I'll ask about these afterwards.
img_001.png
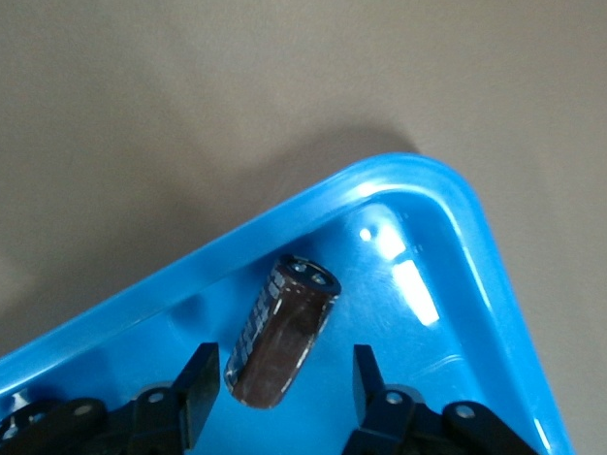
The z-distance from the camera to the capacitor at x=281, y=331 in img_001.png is 14.0 cm.
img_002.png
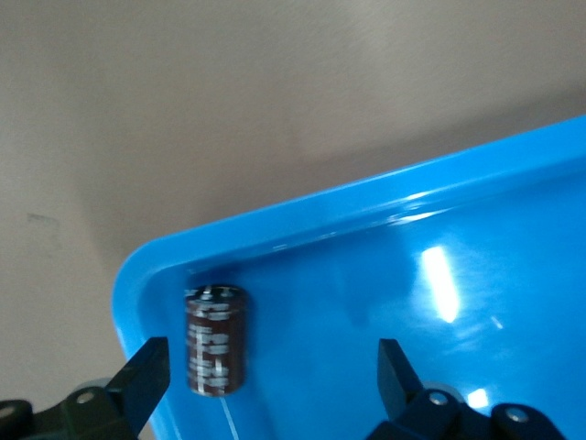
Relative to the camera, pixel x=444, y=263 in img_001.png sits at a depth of 16.0 cm.
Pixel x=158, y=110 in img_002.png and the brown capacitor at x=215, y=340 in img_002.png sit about 11.5 cm from each other.
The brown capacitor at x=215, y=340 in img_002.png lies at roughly 15.8 cm from the camera.
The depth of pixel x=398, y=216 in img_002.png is 16.6 cm.
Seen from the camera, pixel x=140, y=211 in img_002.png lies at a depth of 18.7 cm.
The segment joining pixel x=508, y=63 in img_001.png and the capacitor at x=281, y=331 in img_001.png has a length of 14.0 cm.
